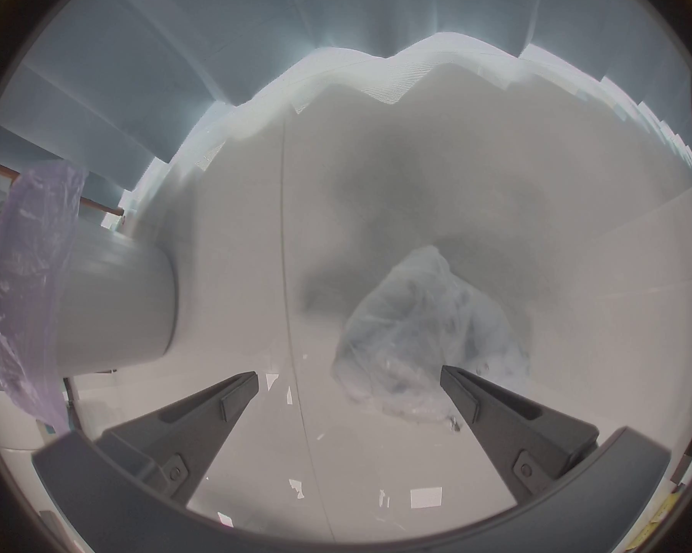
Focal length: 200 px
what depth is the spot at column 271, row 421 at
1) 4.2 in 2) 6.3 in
2) 6.3 in

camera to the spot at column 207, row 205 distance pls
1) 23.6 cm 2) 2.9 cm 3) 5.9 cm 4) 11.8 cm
1) 23.6 cm

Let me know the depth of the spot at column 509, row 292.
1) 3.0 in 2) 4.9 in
2) 4.9 in

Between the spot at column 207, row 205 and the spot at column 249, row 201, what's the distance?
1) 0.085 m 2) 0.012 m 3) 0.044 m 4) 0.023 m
1) 0.085 m

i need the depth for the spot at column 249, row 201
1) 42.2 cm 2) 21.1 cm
2) 21.1 cm

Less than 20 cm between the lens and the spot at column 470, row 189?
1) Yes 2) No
1) Yes

